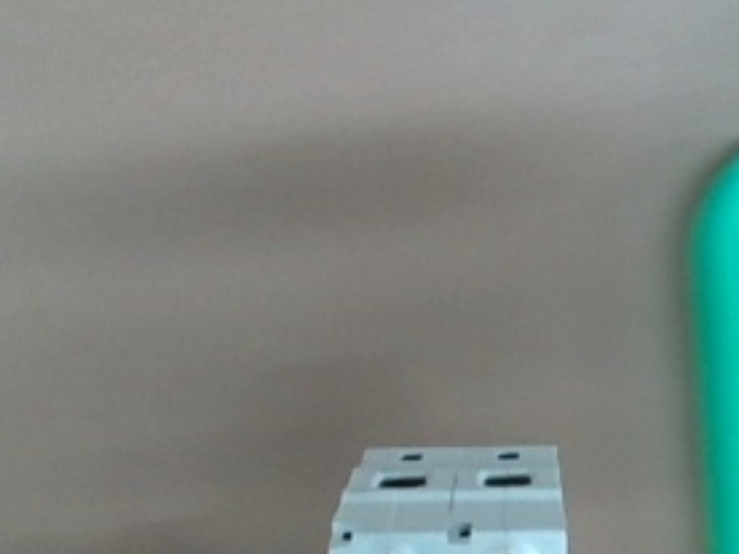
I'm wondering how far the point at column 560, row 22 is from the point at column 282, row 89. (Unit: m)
0.089
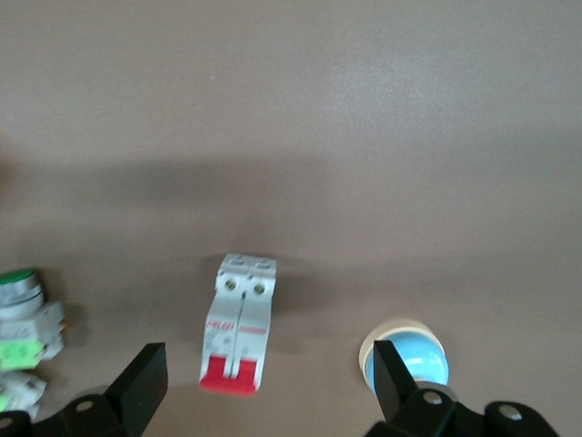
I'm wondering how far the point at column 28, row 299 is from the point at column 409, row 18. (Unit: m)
0.317
